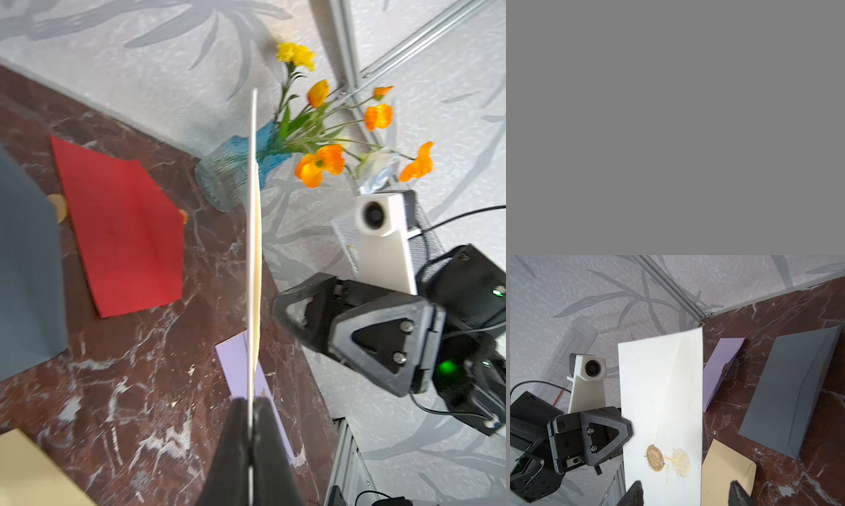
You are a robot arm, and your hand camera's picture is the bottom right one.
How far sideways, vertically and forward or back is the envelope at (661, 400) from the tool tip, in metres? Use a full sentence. To touch the envelope at (661, 400), the robot must shift its gripper 0.02 meters left, 0.02 meters up and 0.07 meters forward.
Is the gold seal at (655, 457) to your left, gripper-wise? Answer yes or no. yes
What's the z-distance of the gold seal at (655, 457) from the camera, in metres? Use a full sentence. The camera sees the gold seal at (655, 457) at a depth of 0.16 meters.
